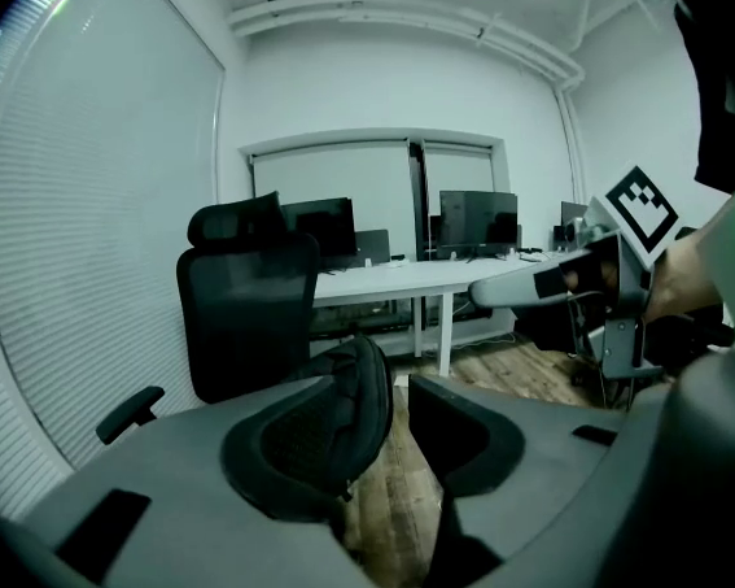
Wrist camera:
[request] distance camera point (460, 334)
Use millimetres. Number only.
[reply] 1778
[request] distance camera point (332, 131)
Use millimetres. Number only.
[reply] 1219
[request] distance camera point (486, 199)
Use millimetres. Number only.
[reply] 1156
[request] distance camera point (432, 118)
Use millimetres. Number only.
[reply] 1213
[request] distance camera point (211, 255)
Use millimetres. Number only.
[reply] 575
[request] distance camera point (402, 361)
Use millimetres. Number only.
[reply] 1631
